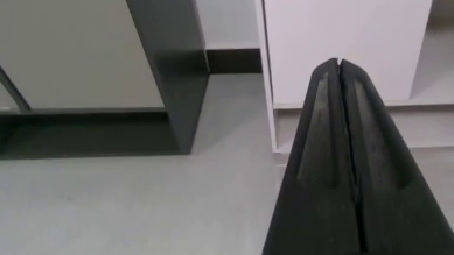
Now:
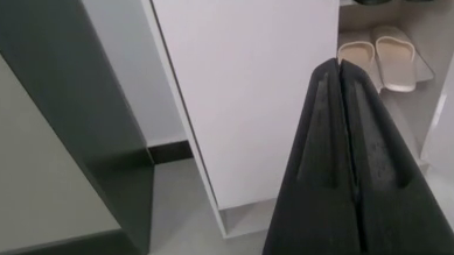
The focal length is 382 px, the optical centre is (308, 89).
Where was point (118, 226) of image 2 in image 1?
[161, 105]
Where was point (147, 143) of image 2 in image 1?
[206, 46]
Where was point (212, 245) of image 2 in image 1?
[260, 158]
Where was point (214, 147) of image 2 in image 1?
[281, 12]
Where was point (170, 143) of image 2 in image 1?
[230, 51]
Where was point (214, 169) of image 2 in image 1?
[276, 47]
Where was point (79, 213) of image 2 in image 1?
[123, 76]
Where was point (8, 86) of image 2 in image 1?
out of view
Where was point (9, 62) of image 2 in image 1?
out of view
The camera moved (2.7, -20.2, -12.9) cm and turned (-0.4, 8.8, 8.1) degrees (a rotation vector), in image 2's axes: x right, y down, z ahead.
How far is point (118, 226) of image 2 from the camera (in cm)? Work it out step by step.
In image 1: (161, 105)
Lens distortion: small
With the camera's turn undone = (161, 105) rotated by (0.4, -8.8, -8.1) degrees = (93, 130)
Shift in y = 130 - 226 = -96 px
Pixels from centre = 130 - 89 = 41 px
Depth = (focal length · move down - pixels from centre · move ahead) / shift = (382 · (-20.2) - 41 · (-12.9)) / (-96) = (-7716.4 - (-528.9)) / (-96) = -7187.5 / (-96) = 74.9 cm
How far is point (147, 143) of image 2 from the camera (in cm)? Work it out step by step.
In image 1: (206, 46)
Lens distortion: small
With the camera's turn undone = (206, 46) rotated by (0.4, -8.8, -8.1) degrees = (134, 61)
Shift in y = 61 - 143 = -82 px
Pixels from centre = 61 - 89 = -28 px
Depth = (focal length · move down - pixels from centre · move ahead) / shift = (382 · (-20.2) - (-28) · (-12.9)) / (-82) = (-7716.4 - 361.2) / (-82) = -8077.6 / (-82) = 98.5 cm
